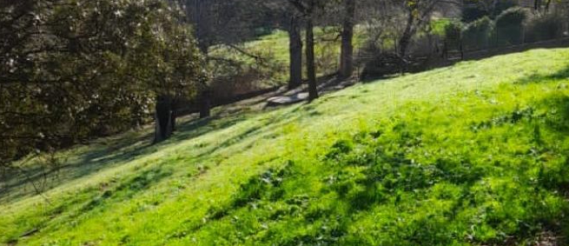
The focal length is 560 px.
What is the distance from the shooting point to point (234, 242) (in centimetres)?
1048

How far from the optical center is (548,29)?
43.4m

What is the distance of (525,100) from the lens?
15051mm

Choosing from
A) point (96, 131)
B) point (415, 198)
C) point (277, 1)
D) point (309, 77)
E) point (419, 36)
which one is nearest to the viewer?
point (415, 198)

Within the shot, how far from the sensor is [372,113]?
767 inches

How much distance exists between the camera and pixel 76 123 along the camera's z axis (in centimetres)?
1578

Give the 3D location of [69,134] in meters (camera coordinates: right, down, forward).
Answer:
(-6.09, 0.32, 15.95)

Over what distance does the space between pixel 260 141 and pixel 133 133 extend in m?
30.4

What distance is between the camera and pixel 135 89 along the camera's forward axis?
17838mm

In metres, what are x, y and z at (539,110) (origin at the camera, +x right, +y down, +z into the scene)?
(6.34, -0.30, 13.70)

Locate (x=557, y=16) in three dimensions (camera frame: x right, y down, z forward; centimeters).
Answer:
(2118, -823, 4261)

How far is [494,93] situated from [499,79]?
120 inches

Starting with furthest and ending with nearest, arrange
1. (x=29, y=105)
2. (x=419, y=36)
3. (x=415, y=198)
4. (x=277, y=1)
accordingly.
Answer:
1. (x=419, y=36)
2. (x=277, y=1)
3. (x=29, y=105)
4. (x=415, y=198)

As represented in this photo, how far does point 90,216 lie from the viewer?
1823cm

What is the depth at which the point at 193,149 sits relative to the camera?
27.5 metres

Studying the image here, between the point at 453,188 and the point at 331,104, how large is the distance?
19117mm

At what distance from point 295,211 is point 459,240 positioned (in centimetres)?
369

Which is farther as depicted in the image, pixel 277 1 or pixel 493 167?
pixel 277 1

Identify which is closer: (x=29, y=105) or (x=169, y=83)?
(x=29, y=105)

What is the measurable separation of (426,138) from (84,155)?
3496cm

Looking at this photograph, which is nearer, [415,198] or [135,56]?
[415,198]

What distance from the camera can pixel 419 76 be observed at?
33.6 metres

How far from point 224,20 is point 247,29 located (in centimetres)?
325
